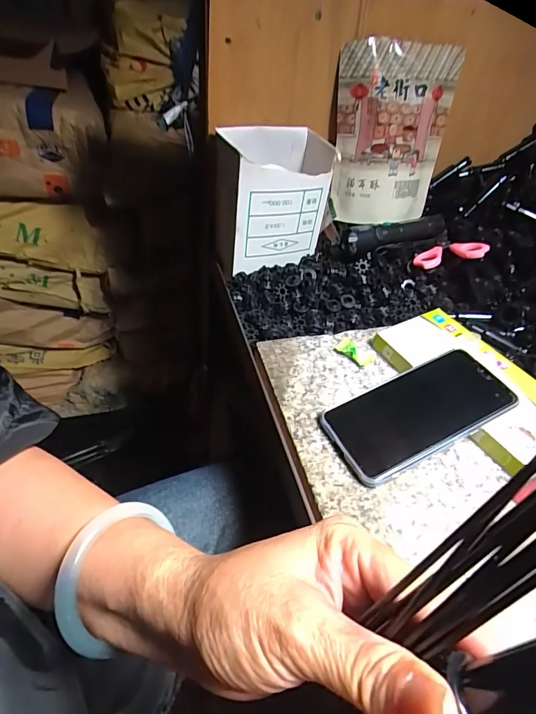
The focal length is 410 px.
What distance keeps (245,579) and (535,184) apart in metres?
0.659

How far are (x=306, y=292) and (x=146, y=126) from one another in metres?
0.631

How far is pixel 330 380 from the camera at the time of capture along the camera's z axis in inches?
15.50

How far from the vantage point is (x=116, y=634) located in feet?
0.629

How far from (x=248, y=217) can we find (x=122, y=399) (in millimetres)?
965

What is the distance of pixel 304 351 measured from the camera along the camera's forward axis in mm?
421

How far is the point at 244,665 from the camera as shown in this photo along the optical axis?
139 mm

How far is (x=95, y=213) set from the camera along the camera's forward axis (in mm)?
1012

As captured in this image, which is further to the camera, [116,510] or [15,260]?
[15,260]

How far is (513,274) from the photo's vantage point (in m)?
0.513

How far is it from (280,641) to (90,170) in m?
0.971

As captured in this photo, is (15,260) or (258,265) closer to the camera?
(258,265)

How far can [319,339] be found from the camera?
43.6cm

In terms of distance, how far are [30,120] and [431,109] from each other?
0.708m

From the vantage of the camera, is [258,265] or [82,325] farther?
[82,325]

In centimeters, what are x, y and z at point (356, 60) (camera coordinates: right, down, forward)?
(9.9, -33.2, 45.9)

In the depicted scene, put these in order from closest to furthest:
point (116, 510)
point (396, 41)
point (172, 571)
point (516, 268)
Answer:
point (172, 571)
point (116, 510)
point (396, 41)
point (516, 268)

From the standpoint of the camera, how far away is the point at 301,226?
507mm

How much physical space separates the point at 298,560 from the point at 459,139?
2.038 ft

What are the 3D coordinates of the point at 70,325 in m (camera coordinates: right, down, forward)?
(-0.560, -0.091, 1.164)

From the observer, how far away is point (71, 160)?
2.697ft

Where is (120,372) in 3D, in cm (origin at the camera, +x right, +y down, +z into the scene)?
(-45.6, 4.7, 126.7)

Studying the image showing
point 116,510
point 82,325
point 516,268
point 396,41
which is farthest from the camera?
point 82,325
